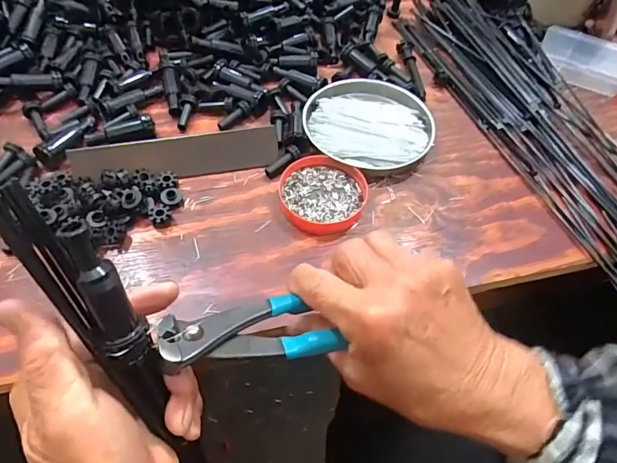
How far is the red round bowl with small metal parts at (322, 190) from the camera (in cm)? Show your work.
Endpoints: (278, 193), (368, 193)
Actual size ≈ 8.3 cm
Apparent size = 368 - 278 = 90 px
Focal length ≈ 450 px
Depth = focal length * actual size / apparent size = 450 * 8.3 / 90 = 41.5 cm
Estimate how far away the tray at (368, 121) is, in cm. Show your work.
Endpoints: (302, 126), (435, 126)
Actual size ≈ 13.9 cm
Apparent size = 435 - 302 = 133 px
Depth = focal length * actual size / apparent size = 450 * 13.9 / 133 = 47.0 cm
